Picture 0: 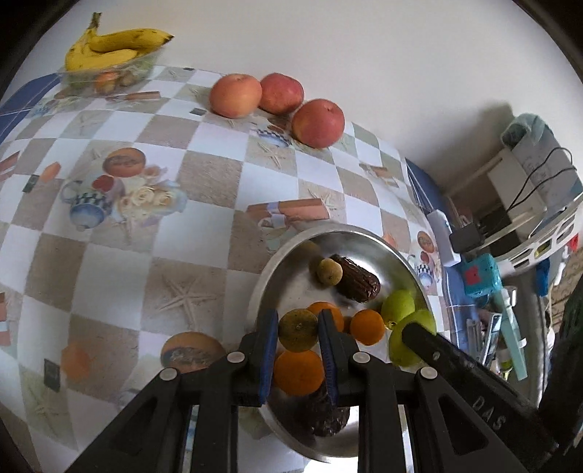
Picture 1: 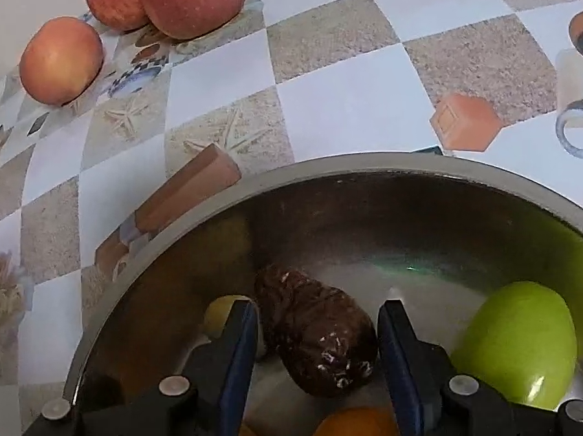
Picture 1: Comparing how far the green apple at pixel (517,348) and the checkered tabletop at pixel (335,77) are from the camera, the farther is the checkered tabletop.
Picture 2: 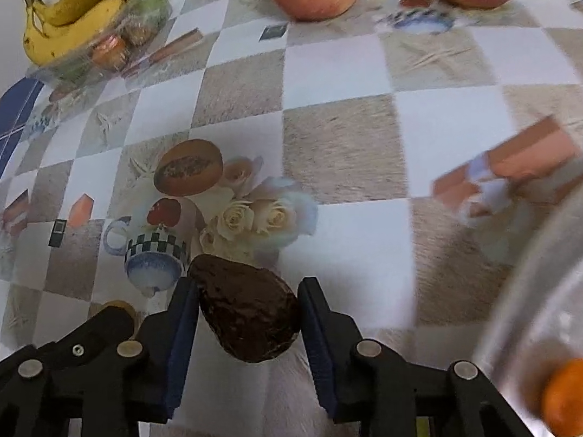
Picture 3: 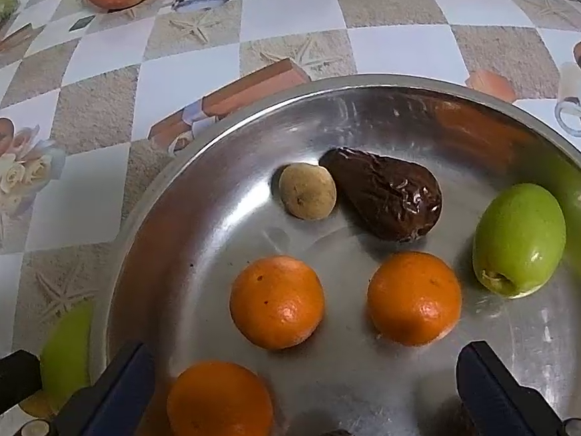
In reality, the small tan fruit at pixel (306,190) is 0.025m wide.
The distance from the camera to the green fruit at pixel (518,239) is 0.136m.
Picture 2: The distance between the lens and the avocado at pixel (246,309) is 0.107m.
